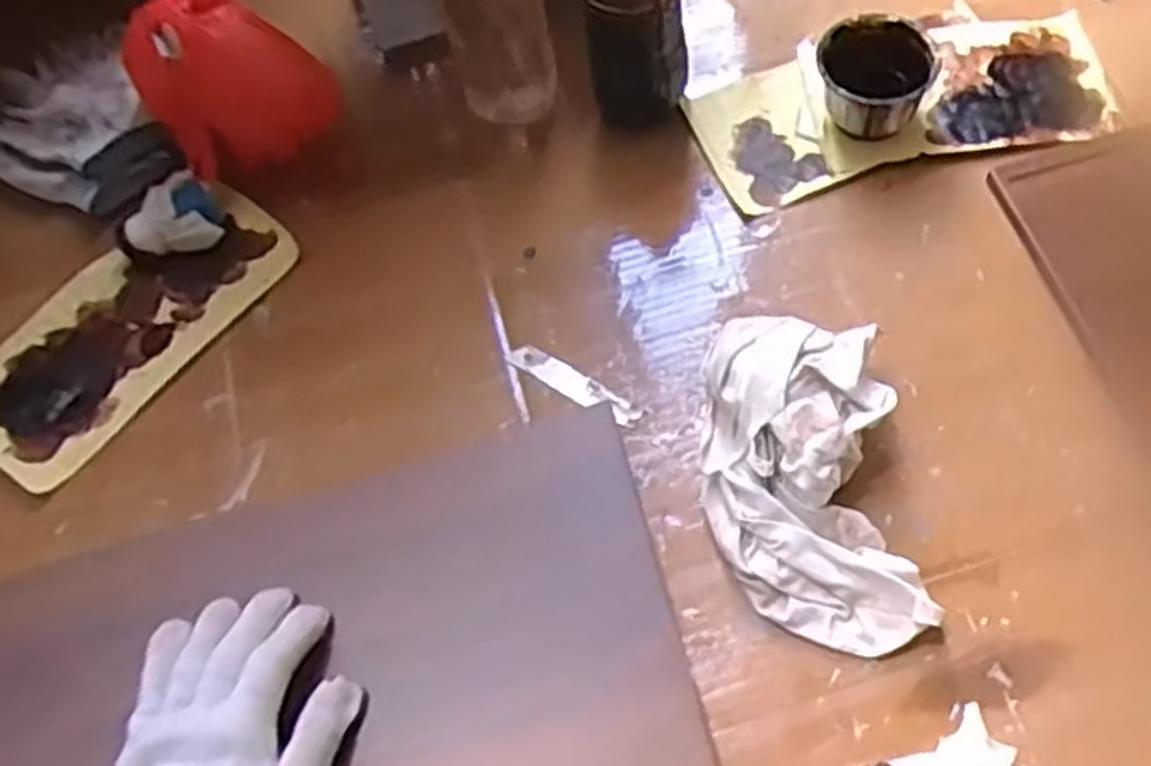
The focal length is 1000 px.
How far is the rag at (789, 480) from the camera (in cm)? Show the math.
Edge pixels: (771, 316), (841, 653)
True size ~ 19.6 cm
Size in pixels = sqrt((841 - 771)**2 + (653 - 316)**2) = 344 px
Depth = focal length * true size / size in pixels = 1000 * 19.6 / 344 = 57.0 cm
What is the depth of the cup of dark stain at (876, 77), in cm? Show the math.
Edge pixels: (876, 14), (876, 140)
True size ~ 9.0 cm
Size in pixels = 140 - 14 = 126 px
Depth = focal length * true size / size in pixels = 1000 * 9.0 / 126 = 71.4 cm
